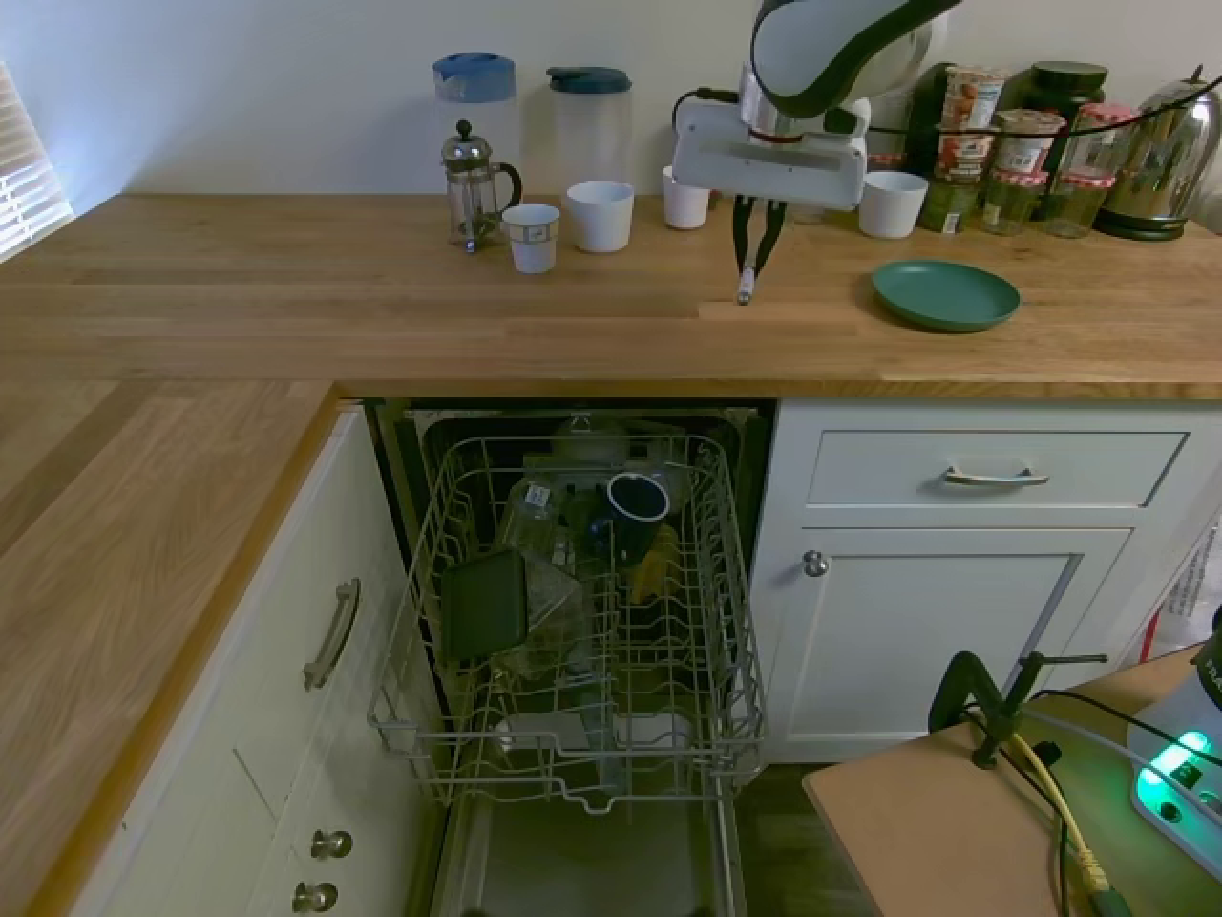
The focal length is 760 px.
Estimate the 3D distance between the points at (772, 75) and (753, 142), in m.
0.172
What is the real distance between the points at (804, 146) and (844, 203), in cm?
7.4
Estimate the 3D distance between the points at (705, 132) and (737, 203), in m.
0.085
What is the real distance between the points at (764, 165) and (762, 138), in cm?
3.3
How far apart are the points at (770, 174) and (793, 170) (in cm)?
2.3
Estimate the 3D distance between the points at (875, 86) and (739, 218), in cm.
23.1
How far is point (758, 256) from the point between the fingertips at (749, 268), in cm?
2.7
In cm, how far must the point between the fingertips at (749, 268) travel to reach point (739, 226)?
5.9
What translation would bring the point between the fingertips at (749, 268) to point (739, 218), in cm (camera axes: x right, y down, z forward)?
-2.0, -4.2, -4.9
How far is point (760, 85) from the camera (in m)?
0.613
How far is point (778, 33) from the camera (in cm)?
58.0
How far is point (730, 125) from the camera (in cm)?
76.2
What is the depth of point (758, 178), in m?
0.790
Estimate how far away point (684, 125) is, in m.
0.775
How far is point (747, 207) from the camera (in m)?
0.821
